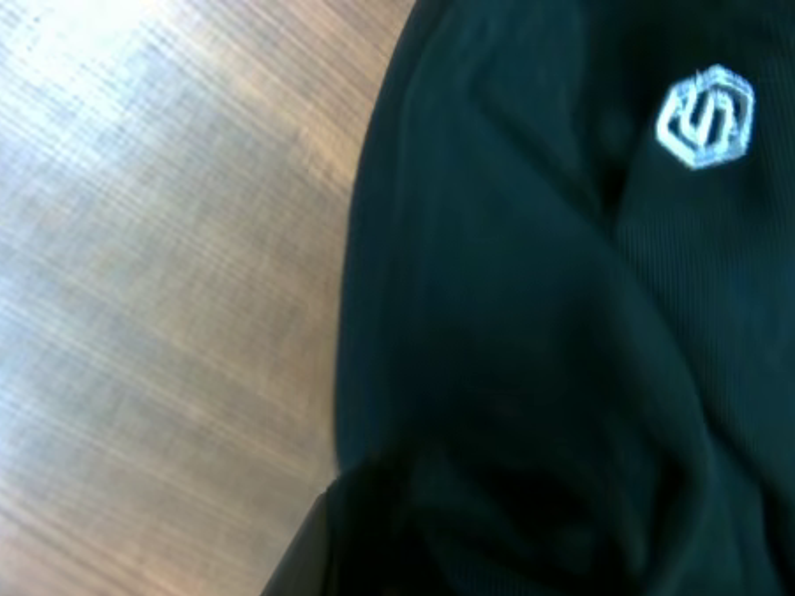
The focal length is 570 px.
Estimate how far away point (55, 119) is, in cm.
14.9
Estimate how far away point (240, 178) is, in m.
0.159
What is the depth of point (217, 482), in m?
0.172
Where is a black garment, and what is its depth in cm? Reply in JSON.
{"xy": [633, 358], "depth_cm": 17.3}
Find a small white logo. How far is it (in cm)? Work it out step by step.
Location: (704, 133)
Edge pixels: (689, 167), (727, 70)
Size in the image = √((727 - 689)² + (167 - 70)²) = 104 px
Real size ≈ 3.0 cm
Distance from the camera = focal length · real size / size in the image = 570 · 3.0 / 104 = 16.4 cm
